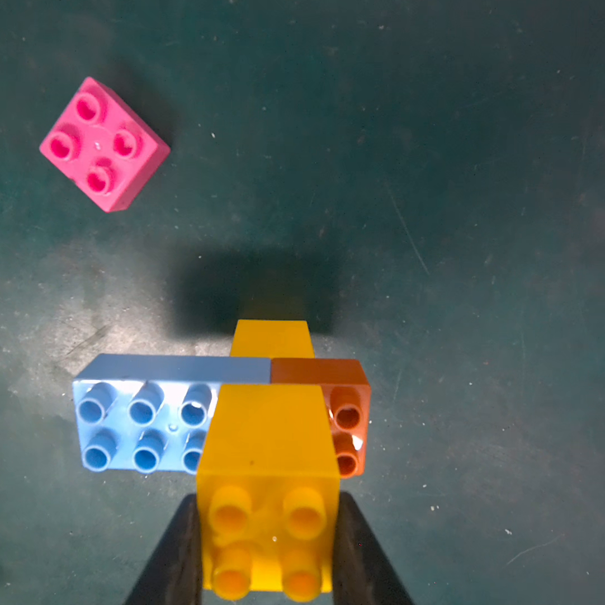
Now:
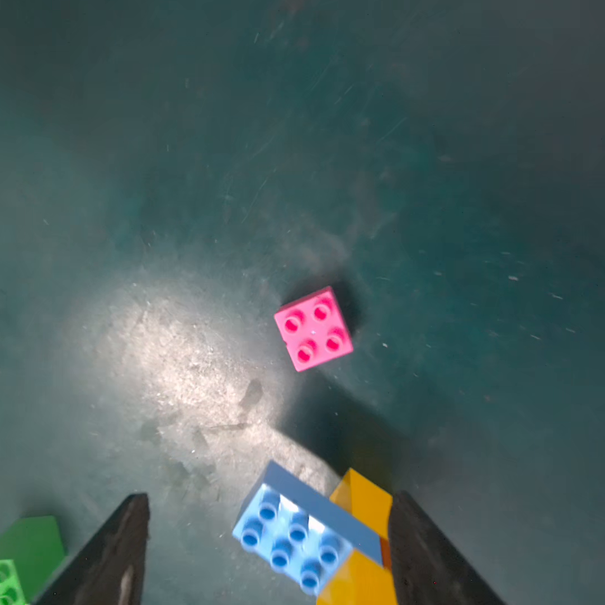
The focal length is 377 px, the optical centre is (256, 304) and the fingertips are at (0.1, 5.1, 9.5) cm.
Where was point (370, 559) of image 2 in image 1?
[252, 384]
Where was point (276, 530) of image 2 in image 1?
[126, 426]
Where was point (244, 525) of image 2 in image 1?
[86, 445]
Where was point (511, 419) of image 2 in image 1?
[403, 153]
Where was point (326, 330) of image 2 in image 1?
[112, 132]
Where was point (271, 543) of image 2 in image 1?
[132, 447]
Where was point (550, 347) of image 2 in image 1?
[403, 33]
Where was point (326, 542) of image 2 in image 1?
[186, 399]
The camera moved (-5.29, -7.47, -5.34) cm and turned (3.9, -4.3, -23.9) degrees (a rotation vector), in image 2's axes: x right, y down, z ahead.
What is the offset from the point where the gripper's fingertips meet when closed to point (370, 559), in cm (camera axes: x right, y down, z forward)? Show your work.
Same point in image 1: (252, 384)
Lens distortion: small, but non-square pixels can throw off triangulation
Depth by eye ≈ 17.5 cm
Right of the camera ≈ 5.3 cm
Down from the camera ≈ 11.1 cm
From the fingertips = (right, down, depth) − fingertips = (5.3, 11.1, 17.5) − (0.1, 5.1, 9.5) = (5.2, 6.0, 8.0) cm
If I closed now, would that point be between the fingertips? no
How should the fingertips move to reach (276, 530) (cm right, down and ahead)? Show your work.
Same point in image 1: (126, 426)
Lens distortion: small
Corrected for the turn = (126, 426) rotated by (-3.9, 4.3, 23.9) degrees = (111, 393)
Parallax in x = 111 − 276 = -165 px
Pixels from centre = 111 − 256 = -145 px
Depth = (focal length × move right − pixels from centre × move ahead) / parallax = (377 × (-5.29) − (-145) × (-5.34)) / (-165) = (-1994.33 − 774.3) / (-165) = -2768.63 / (-165) = 16.8 cm
Right of the camera ≈ 0.9 cm
Down from the camera ≈ 9.5 cm
From the fingertips = (right, down, depth) − fingertips = (0.9, 9.5, 16.8) − (0.1, 5.1, 9.5) = (0.8, 4.4, 7.3) cm
If I closed now, would that point be between the fingertips? no
